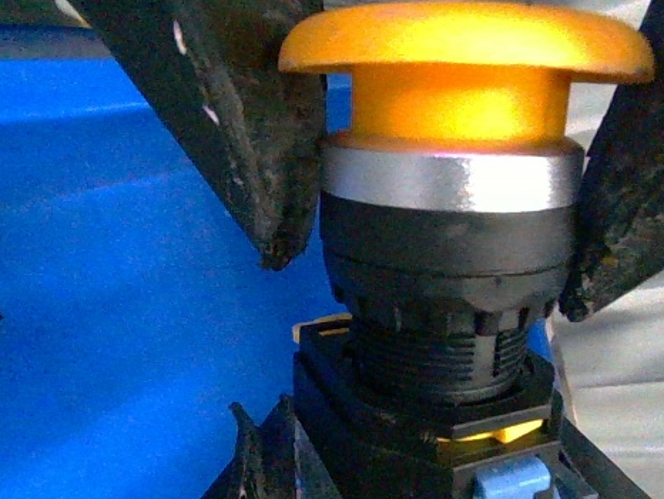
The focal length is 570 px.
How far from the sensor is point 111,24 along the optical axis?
64 millimetres

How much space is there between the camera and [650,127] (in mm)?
62

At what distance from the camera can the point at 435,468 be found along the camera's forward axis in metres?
0.062

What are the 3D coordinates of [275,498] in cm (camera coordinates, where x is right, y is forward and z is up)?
(-0.7, 7.4, -3.3)

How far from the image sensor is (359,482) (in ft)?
0.221

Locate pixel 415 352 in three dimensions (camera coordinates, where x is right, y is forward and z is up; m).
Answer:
(0.010, 0.067, -0.012)

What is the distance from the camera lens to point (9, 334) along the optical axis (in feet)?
0.984

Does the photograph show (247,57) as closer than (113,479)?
Yes

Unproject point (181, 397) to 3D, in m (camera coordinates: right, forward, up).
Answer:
(-0.099, 0.376, -0.097)

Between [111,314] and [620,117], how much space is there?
331 mm

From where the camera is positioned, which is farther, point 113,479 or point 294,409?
point 113,479

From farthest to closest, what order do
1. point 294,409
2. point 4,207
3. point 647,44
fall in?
point 4,207, point 294,409, point 647,44

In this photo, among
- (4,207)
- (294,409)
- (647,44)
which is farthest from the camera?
(4,207)

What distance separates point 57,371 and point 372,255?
30.2 centimetres

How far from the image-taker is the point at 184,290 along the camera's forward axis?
391 mm

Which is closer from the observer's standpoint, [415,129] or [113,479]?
[415,129]

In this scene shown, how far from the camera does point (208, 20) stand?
0.207 feet

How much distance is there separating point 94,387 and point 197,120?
11.97 inches

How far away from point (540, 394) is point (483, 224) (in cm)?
2.5

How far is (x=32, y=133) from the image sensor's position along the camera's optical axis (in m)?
0.194

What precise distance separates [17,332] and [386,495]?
29.2cm

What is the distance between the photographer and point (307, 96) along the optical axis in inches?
3.01

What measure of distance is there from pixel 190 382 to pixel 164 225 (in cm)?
10.6
